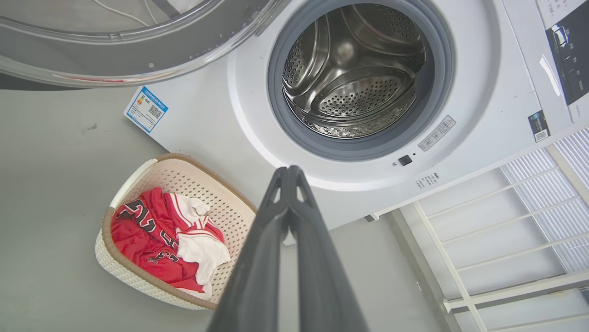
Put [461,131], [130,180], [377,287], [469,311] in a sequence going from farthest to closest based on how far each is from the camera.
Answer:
[469,311] > [377,287] > [461,131] > [130,180]

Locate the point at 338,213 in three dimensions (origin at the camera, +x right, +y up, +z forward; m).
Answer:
(0.129, -0.150, 0.623)

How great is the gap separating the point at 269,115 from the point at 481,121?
1.380 feet

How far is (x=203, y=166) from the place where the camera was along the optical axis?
50.2cm

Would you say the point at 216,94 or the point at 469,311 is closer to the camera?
the point at 216,94

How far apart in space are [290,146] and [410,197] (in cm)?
31.6

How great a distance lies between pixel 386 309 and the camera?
108.5 cm

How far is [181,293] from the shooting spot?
0.358 meters

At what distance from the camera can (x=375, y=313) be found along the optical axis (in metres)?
0.996

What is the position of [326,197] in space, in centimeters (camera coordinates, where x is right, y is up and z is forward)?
(8.9, -10.0, 59.4)

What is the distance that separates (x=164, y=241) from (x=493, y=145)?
70.3cm

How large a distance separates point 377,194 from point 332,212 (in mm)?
135

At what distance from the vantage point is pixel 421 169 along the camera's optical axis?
1.655ft

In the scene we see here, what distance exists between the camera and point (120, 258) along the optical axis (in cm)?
31.7

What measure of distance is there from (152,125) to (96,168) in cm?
15.1

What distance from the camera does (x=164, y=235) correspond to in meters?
0.482

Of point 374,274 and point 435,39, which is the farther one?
point 374,274

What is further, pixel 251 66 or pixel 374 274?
pixel 374 274

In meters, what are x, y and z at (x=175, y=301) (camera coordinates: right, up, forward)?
(-0.209, -0.255, 0.398)

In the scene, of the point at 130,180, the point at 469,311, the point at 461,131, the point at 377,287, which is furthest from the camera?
the point at 469,311

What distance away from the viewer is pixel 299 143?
0.536m

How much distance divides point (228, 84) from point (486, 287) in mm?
2160

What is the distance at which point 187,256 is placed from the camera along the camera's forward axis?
468 millimetres
